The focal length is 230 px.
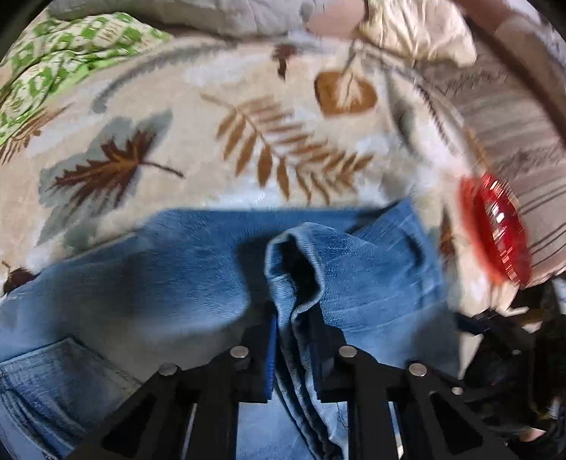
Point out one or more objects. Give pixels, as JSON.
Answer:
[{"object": "back pocket", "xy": [53, 388]}, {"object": "striped pillow", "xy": [530, 155]}]

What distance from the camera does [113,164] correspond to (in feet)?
0.490

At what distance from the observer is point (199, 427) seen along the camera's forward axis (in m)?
0.040

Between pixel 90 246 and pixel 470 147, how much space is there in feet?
1.857

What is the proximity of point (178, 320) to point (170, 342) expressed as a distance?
0.014 meters

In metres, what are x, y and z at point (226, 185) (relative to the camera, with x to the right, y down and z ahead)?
(-0.043, -0.034, 0.171)

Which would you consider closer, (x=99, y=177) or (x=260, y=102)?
(x=99, y=177)

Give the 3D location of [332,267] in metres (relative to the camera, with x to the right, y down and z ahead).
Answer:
(0.029, 0.022, 0.134)

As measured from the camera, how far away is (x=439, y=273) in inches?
6.20

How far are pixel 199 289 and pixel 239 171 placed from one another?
10.1 centimetres

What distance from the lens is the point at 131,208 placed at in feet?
0.462

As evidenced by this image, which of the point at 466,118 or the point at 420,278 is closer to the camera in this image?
the point at 420,278

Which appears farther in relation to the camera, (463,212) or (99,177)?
(463,212)

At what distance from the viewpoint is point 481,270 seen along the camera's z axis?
0.232 meters

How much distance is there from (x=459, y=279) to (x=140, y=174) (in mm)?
340

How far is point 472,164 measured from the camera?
31.3 cm

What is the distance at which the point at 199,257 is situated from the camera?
12.5 cm

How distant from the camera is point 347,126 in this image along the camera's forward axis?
0.249m
